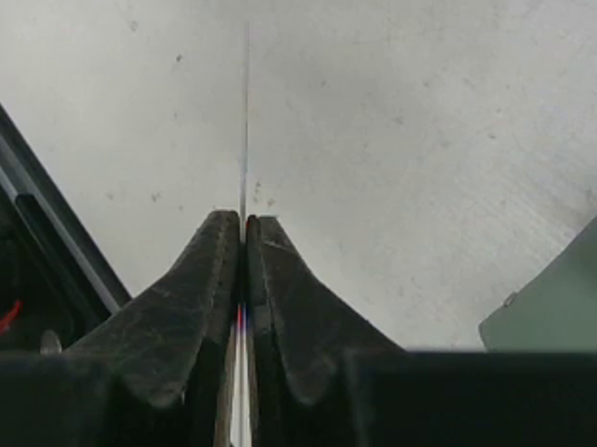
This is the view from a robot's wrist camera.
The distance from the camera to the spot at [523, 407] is 3.4 centimeters.
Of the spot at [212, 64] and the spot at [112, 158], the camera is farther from the spot at [112, 158].
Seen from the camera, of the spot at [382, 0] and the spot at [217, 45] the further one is the spot at [217, 45].
